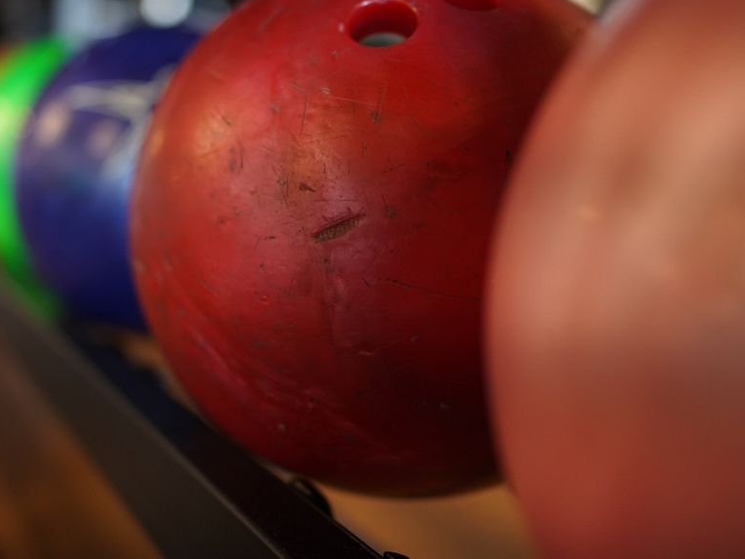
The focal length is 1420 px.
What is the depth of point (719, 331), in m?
0.486
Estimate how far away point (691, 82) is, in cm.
49.5
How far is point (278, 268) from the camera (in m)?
0.644
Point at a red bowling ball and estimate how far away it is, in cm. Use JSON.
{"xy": [346, 211], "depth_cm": 63.1}
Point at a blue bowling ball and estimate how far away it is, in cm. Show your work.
Location: (93, 166)
Opposite edges: (66, 302), (120, 35)
Size in pixels = sqrt((120 - 66)^2 + (302 - 35)^2) = 272 px
Physical size ≈ 18.1 cm
Depth = focal length * physical size / size in pixels = 1420 * 18.1 / 272 = 94.5 cm
